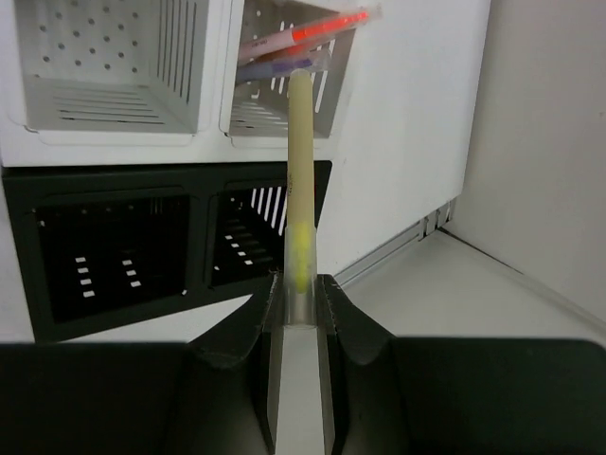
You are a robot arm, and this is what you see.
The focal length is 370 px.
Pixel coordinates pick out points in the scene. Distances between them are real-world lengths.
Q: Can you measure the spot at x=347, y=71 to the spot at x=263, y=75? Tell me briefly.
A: Looks like 5.7 cm.
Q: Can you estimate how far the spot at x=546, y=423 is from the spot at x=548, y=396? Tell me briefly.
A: It's about 0.3 cm.
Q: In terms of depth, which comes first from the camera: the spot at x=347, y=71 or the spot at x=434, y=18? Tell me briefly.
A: The nearer one is the spot at x=347, y=71.
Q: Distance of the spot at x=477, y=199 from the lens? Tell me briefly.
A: The camera is 63.6 cm from the spot at x=477, y=199.
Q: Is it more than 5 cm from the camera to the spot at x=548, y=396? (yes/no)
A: no
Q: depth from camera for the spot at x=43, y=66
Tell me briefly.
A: That's 23.2 cm.
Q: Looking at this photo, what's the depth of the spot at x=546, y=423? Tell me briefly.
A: It's roughly 2.9 cm from the lens.
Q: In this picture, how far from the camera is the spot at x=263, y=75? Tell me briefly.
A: Somewhere near 25.0 cm.
